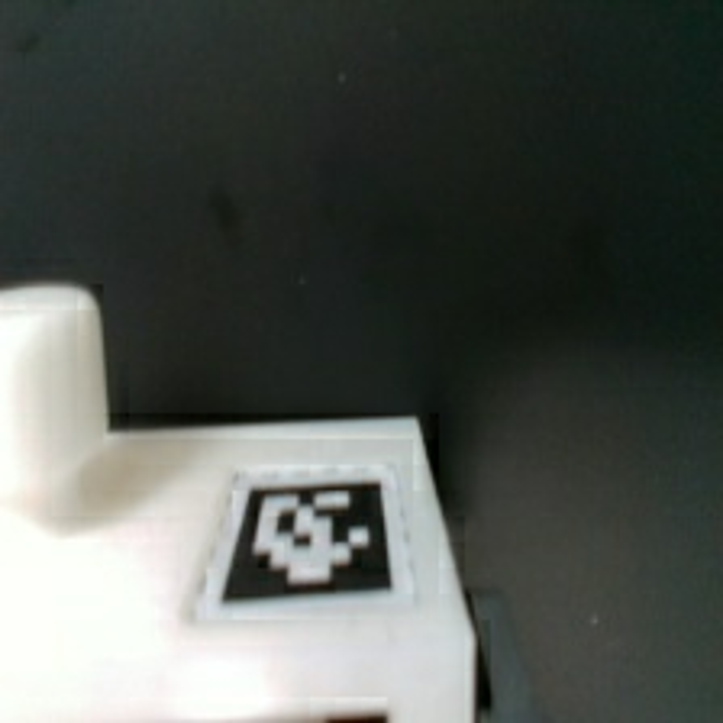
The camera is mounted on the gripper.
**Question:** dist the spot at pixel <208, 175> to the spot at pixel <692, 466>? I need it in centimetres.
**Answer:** Close to 9.2 cm.

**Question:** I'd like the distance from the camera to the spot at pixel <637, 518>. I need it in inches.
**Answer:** That's 3.8 in.

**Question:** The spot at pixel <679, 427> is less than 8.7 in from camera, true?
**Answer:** yes

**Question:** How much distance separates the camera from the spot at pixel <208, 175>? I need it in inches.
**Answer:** 3.6 in from the camera.

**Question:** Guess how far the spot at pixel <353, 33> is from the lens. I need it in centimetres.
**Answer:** Around 8.5 cm.

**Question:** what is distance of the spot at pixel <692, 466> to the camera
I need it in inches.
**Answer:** About 3.7 in from the camera.

